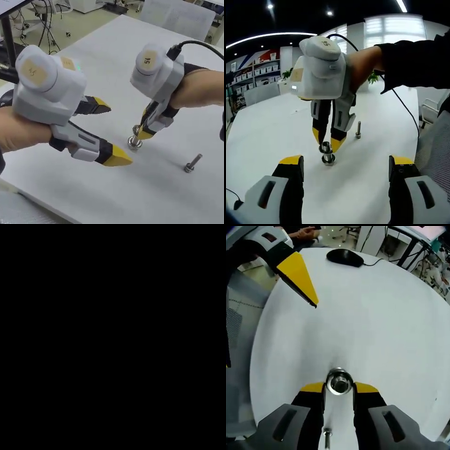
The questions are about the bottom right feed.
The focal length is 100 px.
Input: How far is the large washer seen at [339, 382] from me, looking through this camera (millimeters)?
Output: Its depth is about 112 millimeters.
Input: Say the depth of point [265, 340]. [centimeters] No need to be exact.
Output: Roughly 17 centimeters.
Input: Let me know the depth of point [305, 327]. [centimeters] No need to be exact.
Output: 18 centimeters.
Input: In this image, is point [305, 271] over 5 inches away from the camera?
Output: Nope.
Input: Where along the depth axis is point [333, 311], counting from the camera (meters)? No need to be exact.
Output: I'd say 0.19 meters.
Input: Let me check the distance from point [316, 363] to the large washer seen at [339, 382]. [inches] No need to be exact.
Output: Straight line: 3 inches.
